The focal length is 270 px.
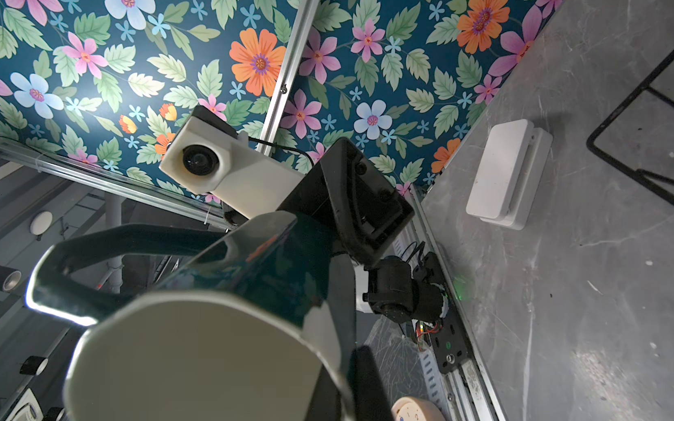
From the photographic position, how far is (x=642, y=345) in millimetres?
244

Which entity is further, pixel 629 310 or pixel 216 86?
pixel 216 86

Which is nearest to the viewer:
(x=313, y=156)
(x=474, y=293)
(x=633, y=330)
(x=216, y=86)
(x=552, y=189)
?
(x=633, y=330)

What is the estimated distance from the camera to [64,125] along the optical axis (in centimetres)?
63.7

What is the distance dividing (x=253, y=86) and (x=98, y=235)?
21.48 inches

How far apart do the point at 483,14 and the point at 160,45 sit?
629 millimetres

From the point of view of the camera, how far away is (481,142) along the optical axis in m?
0.521

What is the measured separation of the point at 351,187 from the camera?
0.463ft

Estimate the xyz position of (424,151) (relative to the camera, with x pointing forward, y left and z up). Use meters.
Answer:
(0.674, -0.221, 0.138)

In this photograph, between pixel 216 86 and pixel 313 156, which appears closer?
pixel 216 86

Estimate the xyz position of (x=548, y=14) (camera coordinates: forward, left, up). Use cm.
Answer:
(50.3, -40.8, 35.6)

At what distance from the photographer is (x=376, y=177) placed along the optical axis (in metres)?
0.168

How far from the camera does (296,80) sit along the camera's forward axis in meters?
0.581

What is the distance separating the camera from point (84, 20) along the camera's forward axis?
1.715 ft

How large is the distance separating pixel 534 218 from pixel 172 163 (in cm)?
43.2

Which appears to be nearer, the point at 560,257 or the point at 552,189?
the point at 560,257

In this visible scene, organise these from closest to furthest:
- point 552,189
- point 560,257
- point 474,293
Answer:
point 560,257
point 552,189
point 474,293

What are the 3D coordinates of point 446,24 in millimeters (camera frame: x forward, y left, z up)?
(518, -213, 340)

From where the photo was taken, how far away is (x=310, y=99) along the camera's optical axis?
60.3cm

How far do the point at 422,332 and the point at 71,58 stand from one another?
2.779 feet

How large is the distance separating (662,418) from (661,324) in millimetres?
72

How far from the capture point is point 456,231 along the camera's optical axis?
1.694ft

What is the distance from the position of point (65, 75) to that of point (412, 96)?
72.6cm
